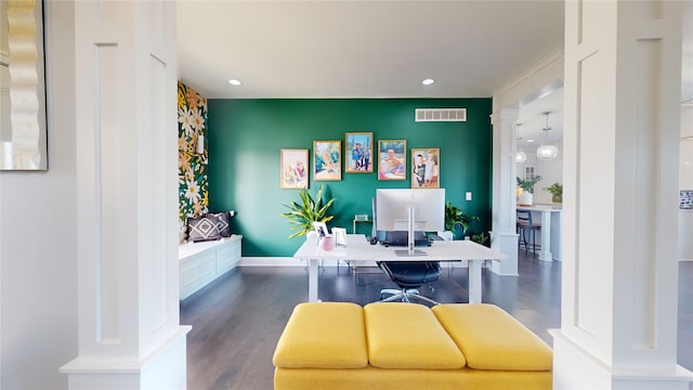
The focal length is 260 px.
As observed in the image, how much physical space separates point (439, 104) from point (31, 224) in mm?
4640

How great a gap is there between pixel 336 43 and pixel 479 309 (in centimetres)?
268

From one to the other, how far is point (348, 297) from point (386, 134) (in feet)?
8.68

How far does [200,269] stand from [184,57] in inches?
101

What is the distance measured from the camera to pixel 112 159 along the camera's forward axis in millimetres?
802

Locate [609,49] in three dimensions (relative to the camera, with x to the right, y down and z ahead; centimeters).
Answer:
(75, -42, 75)

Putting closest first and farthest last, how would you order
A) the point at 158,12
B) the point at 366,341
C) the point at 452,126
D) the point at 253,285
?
the point at 158,12
the point at 366,341
the point at 253,285
the point at 452,126

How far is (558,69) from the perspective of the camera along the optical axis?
2.91m

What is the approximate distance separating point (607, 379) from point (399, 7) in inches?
101

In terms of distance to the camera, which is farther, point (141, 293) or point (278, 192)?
point (278, 192)

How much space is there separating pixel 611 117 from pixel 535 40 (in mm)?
2650

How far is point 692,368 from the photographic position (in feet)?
6.10

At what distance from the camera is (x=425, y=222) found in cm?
240

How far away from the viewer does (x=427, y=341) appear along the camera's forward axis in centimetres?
120

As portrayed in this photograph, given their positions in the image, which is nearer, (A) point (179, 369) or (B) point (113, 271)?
(B) point (113, 271)

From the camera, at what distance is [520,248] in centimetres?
582

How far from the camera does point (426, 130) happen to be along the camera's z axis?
4.42m

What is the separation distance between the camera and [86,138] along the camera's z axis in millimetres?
789

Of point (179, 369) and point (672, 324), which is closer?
point (672, 324)

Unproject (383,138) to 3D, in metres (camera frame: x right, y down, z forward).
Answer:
(0.63, -0.95, 4.41)

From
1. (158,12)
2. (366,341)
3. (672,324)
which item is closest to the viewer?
(672,324)

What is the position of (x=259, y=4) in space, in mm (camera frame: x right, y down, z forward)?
(-716, -1562, 2162)

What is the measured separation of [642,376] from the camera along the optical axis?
0.73 metres
